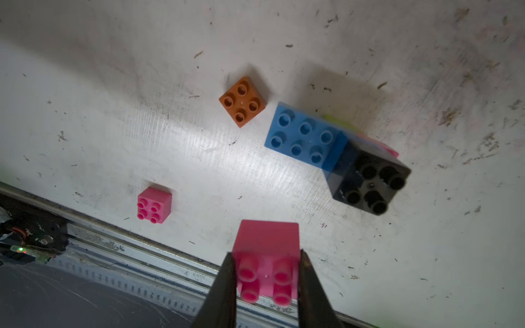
Relative to where the jaws point in the wrist view, the orange brick at x=242, y=101 is 5.7 cm up.
Seen from the wrist camera, the orange brick at x=242, y=101 is offset from the fingertips by 2.4 cm left.
In the tool frame, the pink brick at x=267, y=238 is offset from the fingertips by 0.1 cm left, 1.4 cm up and 0.3 cm forward.
The forward distance from the fingertips along the gripper's pointing direction to the orange brick at x=242, y=101 is 11.0 cm.
